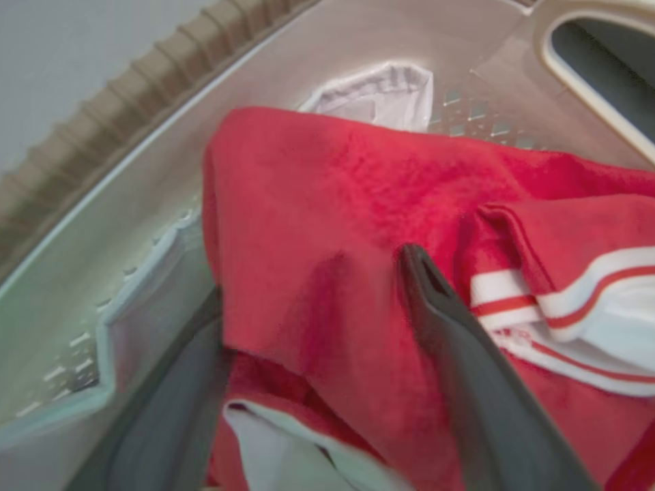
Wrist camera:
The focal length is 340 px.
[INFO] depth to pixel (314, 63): 115 mm
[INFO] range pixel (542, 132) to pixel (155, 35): 247 mm
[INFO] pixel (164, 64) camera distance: 76 mm
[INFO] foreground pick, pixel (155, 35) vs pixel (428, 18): Pixel (428, 18)
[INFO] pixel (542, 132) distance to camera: 134 mm
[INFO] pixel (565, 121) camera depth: 125 mm
